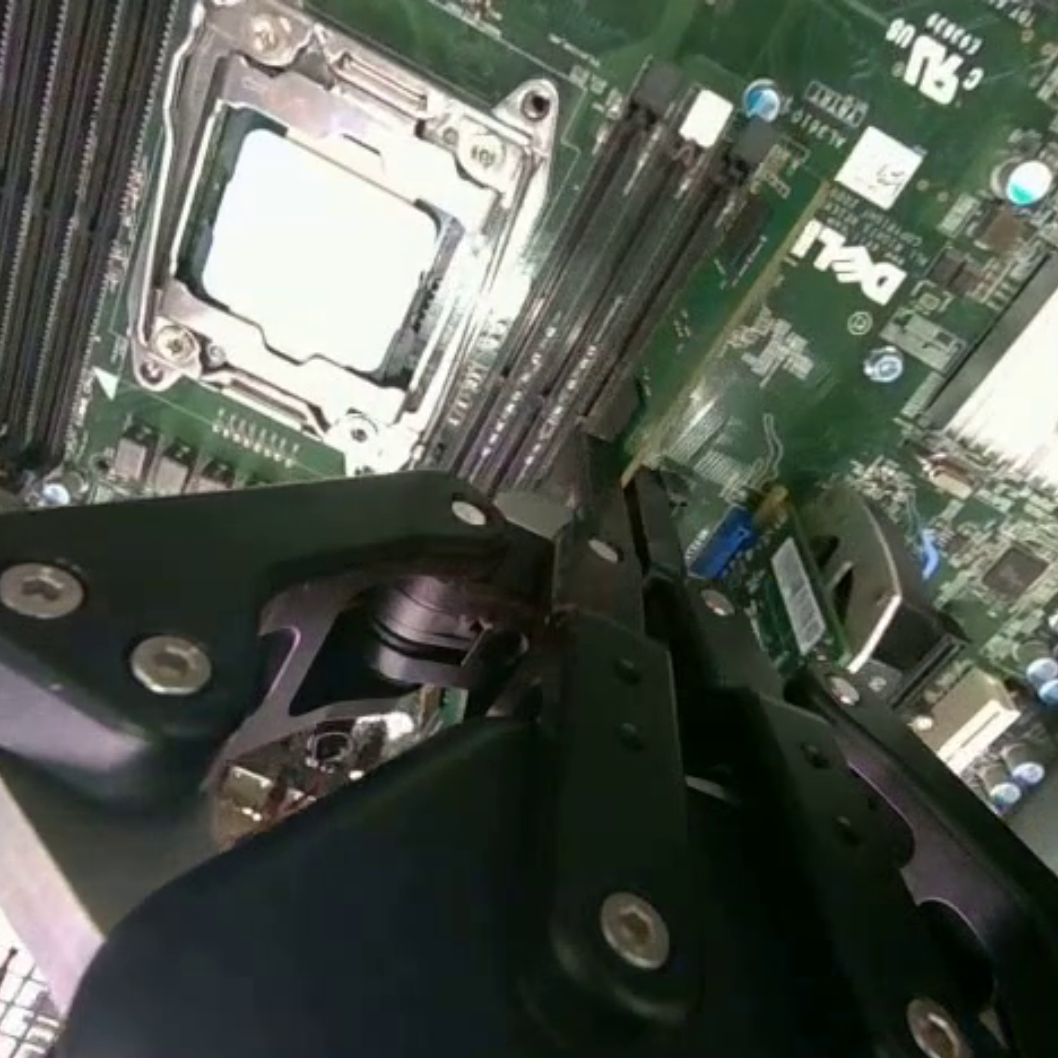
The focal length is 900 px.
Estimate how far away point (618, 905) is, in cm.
6.7
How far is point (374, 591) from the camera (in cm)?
11.1
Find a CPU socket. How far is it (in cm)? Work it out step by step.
Location: (340, 220)
Edge pixels: (275, 417), (380, 54)
Apparent span = √((380 - 275)² + (417 - 54)²) = 378 px
True span ≈ 8.2 cm
Distance = focal length · true span / apparent span = 900 · 8.2 / 378 = 19.5 cm
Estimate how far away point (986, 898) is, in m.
0.10
